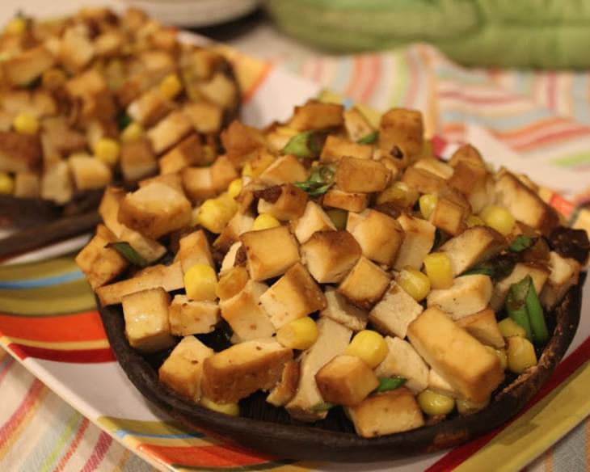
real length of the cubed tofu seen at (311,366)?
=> approximately 23 mm
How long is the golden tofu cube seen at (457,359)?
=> approximately 23 mm
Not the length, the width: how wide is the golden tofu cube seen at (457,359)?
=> approximately 11 mm
